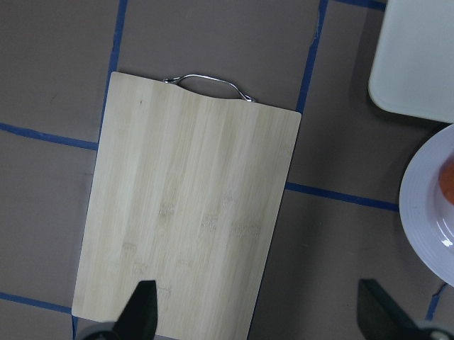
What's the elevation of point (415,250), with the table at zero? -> 0.6 inches
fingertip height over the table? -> 10.5 inches
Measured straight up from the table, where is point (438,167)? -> 0.6 inches
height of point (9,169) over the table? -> 0.0 inches
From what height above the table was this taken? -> 16.5 inches
